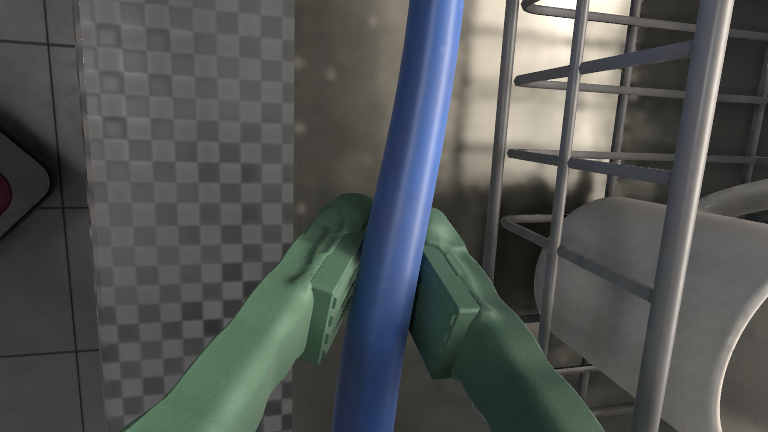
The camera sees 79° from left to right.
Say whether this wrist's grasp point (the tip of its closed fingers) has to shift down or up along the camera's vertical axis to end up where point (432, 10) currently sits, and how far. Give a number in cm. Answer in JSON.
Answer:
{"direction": "up", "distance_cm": 4.9}

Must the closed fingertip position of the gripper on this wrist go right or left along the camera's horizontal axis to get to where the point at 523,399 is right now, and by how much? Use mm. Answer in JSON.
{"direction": "right", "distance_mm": 26}

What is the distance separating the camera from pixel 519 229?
18.6cm

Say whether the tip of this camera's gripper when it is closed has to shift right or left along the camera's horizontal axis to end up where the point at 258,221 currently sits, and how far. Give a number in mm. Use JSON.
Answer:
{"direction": "left", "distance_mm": 55}

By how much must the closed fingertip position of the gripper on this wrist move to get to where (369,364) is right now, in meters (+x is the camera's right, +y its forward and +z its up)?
(-0.002, -0.029, -0.027)

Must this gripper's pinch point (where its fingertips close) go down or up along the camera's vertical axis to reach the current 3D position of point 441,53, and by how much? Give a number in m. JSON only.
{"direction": "up", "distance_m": 0.041}

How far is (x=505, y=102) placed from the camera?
0.198 meters

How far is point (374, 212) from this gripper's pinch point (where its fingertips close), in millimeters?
31

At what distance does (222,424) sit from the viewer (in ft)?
0.218

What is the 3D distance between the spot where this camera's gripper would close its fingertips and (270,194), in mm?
86

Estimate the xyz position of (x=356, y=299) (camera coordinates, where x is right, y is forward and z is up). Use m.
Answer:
(-0.006, 0.109, -0.020)

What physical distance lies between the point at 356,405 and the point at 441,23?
0.284 feet

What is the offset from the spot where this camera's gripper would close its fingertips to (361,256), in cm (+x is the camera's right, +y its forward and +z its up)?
(-0.5, -2.4, -0.2)

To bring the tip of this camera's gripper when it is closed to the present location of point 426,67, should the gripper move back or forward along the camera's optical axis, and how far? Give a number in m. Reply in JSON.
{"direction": "back", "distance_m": 0.040}

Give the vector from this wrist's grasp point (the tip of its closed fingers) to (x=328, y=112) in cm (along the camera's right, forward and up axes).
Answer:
(-2.4, 6.9, 5.3)

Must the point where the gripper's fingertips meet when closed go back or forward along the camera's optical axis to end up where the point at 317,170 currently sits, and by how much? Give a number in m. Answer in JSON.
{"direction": "forward", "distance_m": 0.072}

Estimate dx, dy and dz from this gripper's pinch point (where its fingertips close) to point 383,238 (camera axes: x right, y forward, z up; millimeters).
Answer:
(1, -33, 2)

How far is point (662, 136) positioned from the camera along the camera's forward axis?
0.251 m
